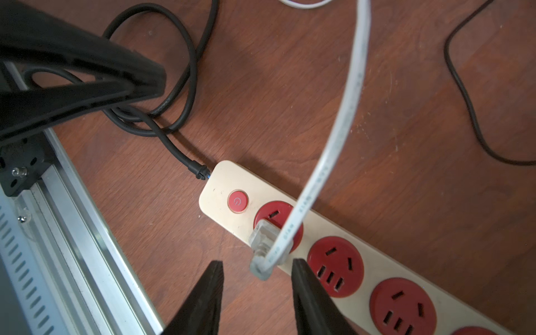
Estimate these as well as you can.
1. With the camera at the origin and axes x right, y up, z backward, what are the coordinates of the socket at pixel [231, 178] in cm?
[-2.1, -1.0, -14.4]
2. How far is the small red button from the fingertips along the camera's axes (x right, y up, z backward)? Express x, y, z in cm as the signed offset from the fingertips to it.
[-1.7, 2.5, -4.6]
